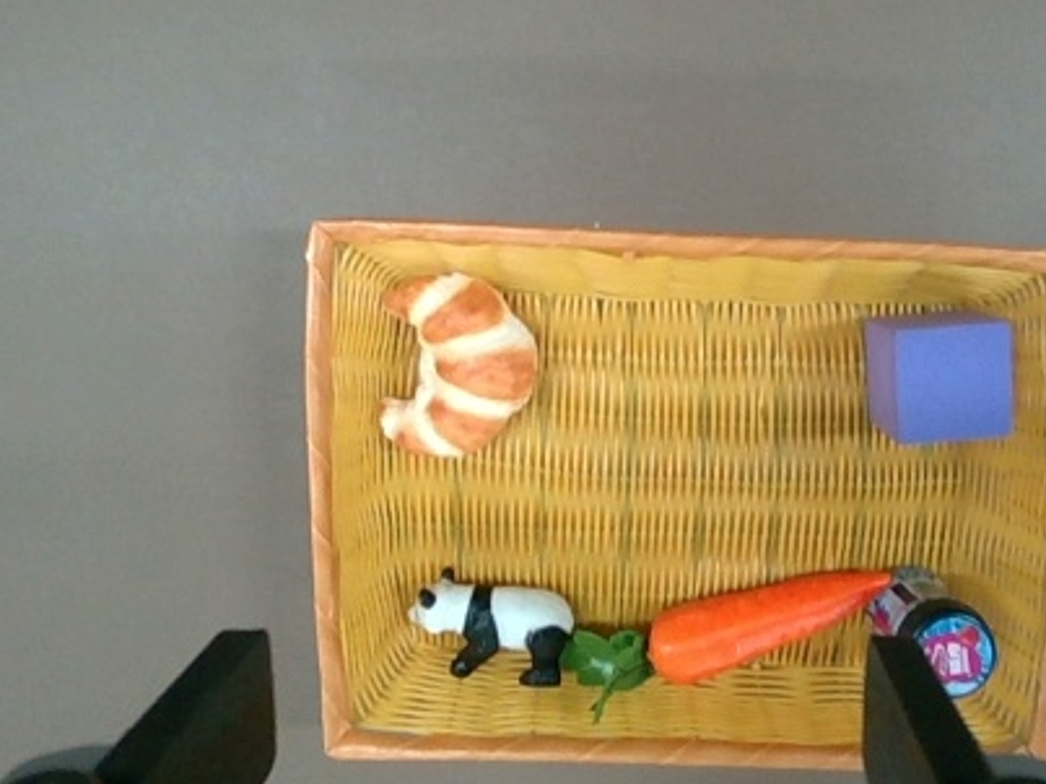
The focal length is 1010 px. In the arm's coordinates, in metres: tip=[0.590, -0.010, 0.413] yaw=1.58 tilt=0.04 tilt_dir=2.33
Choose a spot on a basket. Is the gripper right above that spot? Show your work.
Basket: pixel (694, 453)
Spot straight below the gripper: (591, 382)
Error right in the image ≈ 0.058 m
Error up in the image ≈ -0.043 m
Image right, in the arm's axes = (cos(yaw), sin(yaw)) = (cos(1.58), sin(1.58)) = (-0.009, 1.000)
Image up, in the arm's axes = (-sin(yaw), cos(yaw)) = (-1.000, -0.009)
Move = error right * image right + error up * image up = 0.058 * (-0.009, 1.000) + (-0.043) * (-1.000, -0.009) = (0.042, 0.058) m
New position = tip + move = (0.590, -0.010) + (0.042, 0.058) = (0.632, 0.048) m
Distance to move = sqrt(0.042^2 + 0.058^2) = 0.072 m
Lined up (within 0.02 m)? 0.072 >= 0.02, so no
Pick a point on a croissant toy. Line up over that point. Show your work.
Croissant toy: pixel (476, 380)
Spot straight below the gripper: (591, 382)
Error right in the image ≈ -0.060 m
Error up in the image ≈ 0.009 m
Image right, in the arm's axes = (cos(yaw), sin(yaw)) = (cos(1.58), sin(1.58)) = (-0.009, 1.000)
Image up, in the arm's axes = (-sin(yaw), cos(yaw)) = (-1.000, -0.009)
Move = error right * image right + error up * image up = -0.060 * (-0.009, 1.000) + 0.009 * (-1.000, -0.009) = (-0.008, -0.060) m
New position = tip + move = (0.590, -0.010) + (-0.008, -0.060) = (0.582, -0.070) m
Distance to move = sqrt((-0.008)^2 + (-0.060)^2) = 0.061 m
Already lined up (within 0.02 m)? 0.061 >= 0.02, so no
